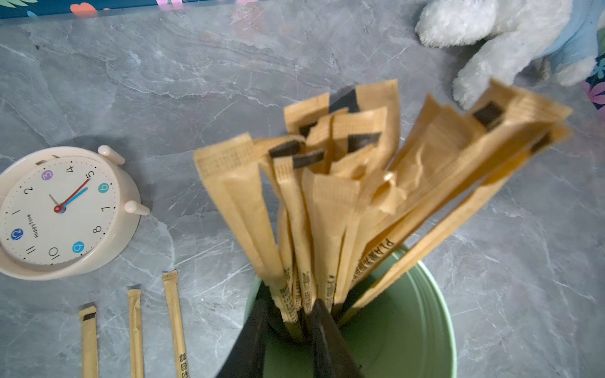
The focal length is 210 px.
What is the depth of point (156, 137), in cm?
27.3
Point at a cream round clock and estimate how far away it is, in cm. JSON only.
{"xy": [72, 210], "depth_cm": 21.6}
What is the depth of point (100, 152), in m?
0.227
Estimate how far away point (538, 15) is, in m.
0.292
